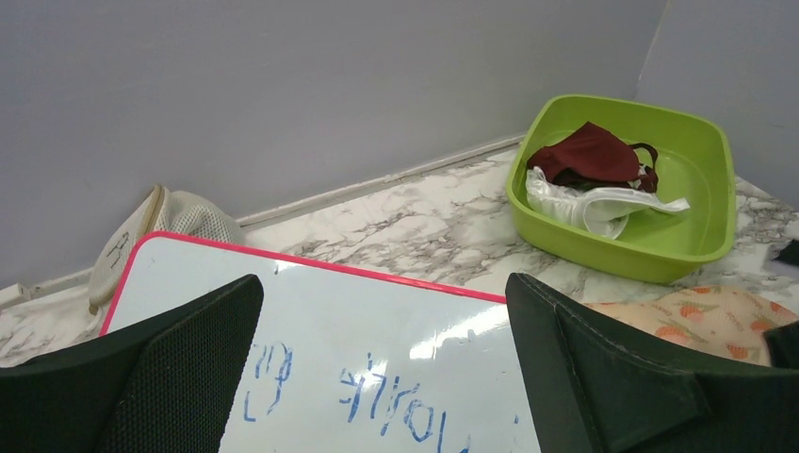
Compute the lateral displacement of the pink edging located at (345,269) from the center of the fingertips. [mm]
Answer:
40 millimeters left to line up with the pink edging located at (345,269).
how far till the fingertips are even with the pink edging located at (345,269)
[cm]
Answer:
11 centimeters ahead.
